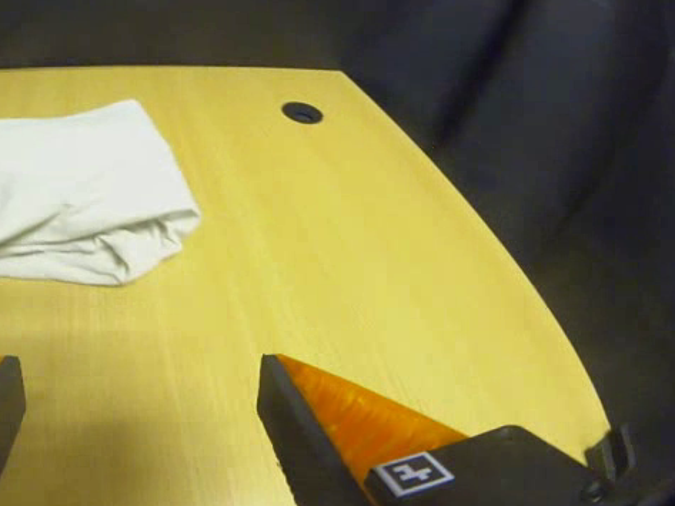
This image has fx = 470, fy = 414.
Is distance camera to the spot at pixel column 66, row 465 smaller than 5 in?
No.
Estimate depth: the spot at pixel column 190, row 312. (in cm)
32.6 cm.
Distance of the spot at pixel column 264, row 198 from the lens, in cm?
44.2 cm.
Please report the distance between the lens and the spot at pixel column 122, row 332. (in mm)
292 mm.
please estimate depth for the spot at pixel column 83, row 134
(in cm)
35.4 cm.
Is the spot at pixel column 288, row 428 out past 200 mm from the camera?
No.
